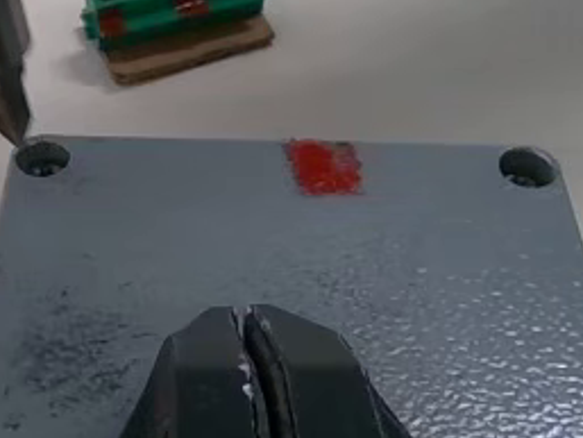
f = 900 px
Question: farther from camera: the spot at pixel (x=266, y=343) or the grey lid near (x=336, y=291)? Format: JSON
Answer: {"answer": "grey lid near (x=336, y=291)"}

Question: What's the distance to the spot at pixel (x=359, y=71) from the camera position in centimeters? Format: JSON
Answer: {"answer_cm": 22.6}

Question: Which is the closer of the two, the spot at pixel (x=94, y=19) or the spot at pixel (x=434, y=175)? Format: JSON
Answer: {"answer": "spot at pixel (x=434, y=175)"}

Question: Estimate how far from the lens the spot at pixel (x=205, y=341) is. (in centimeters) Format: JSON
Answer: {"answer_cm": 9.4}

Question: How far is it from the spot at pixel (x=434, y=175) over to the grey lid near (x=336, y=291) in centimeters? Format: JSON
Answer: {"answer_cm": 2.6}

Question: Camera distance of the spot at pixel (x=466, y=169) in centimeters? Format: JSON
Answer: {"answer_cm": 13.3}

